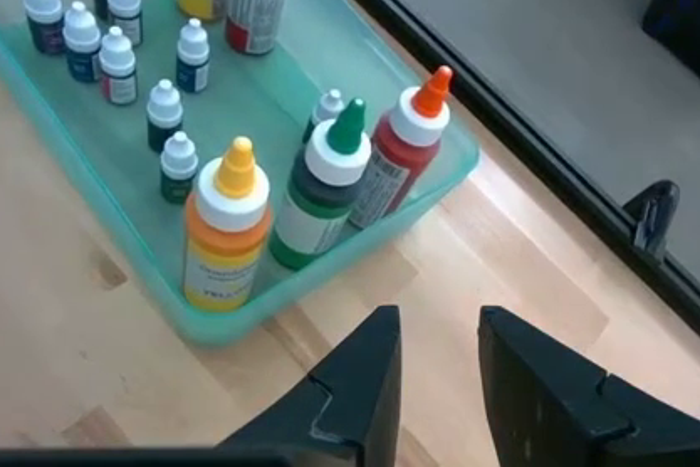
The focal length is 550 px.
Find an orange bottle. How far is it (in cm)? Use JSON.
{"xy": [227, 210], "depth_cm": 19.8}
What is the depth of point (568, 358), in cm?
8.2
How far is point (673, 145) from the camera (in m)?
2.15
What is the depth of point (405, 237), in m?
0.35
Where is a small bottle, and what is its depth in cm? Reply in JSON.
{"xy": [116, 54], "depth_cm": 27.5}
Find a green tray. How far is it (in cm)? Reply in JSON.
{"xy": [331, 54], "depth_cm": 36.4}
